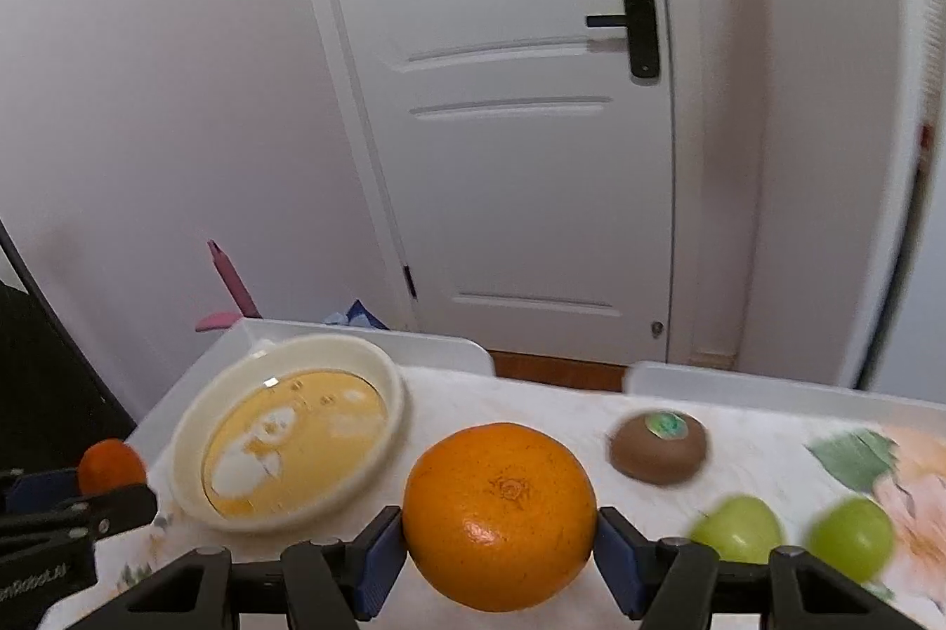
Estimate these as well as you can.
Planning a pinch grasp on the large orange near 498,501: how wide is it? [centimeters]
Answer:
4.9 cm
